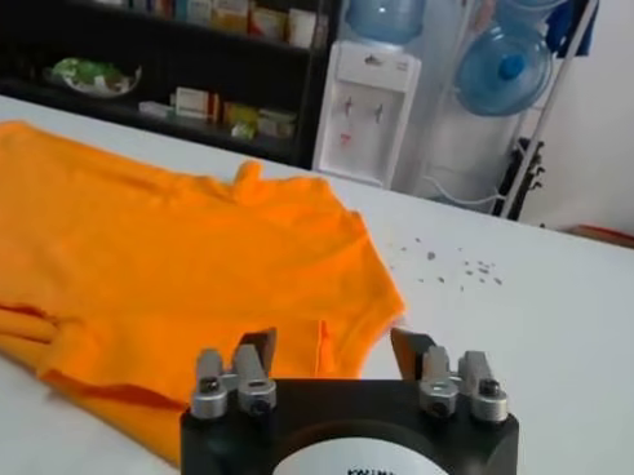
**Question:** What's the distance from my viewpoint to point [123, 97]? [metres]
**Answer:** 1.83 m.

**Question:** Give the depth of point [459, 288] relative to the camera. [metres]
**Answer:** 0.41 m.

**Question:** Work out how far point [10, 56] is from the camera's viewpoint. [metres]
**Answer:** 1.86 m.

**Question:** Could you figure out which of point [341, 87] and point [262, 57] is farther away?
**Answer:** Point [262, 57].

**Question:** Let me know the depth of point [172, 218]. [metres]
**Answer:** 0.43 m.

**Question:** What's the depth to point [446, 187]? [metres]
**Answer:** 1.83 m.

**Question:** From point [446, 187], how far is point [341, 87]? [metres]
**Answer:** 0.69 m.

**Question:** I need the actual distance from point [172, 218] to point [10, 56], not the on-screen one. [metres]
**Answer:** 2.02 m.

